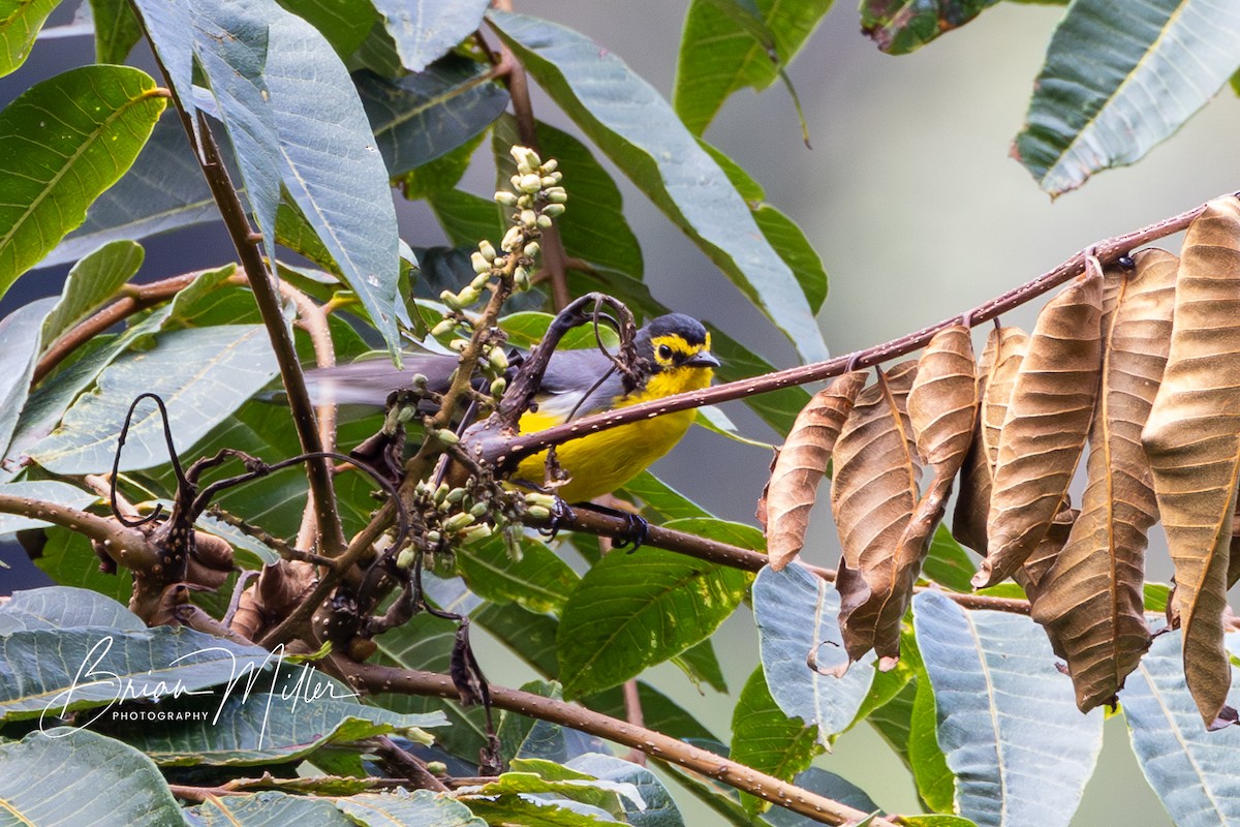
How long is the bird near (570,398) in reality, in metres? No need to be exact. Approx. 0.14 m
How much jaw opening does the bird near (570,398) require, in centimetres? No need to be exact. Approx. 5 cm
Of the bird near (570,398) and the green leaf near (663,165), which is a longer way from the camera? The bird
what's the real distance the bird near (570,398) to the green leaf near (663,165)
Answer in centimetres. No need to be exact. Approx. 18 cm
